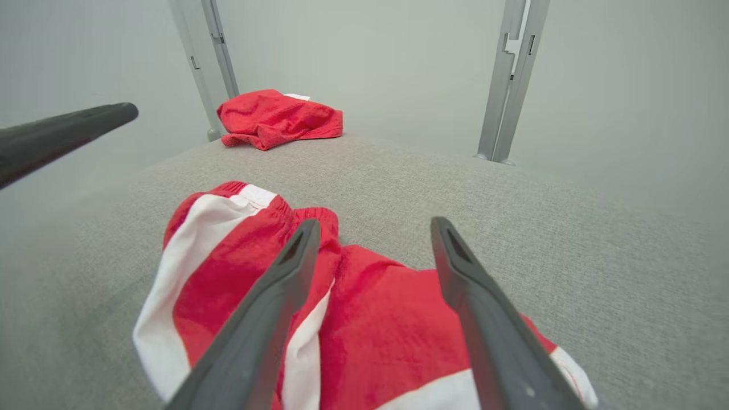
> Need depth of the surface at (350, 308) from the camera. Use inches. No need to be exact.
roughly 7 in
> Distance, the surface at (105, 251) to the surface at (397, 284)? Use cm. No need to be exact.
roughly 30 cm
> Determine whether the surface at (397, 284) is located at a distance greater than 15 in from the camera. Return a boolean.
false
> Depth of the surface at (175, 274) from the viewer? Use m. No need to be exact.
roughly 0.13 m
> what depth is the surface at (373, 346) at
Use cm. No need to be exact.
roughly 14 cm
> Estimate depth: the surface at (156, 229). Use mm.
roughly 295 mm
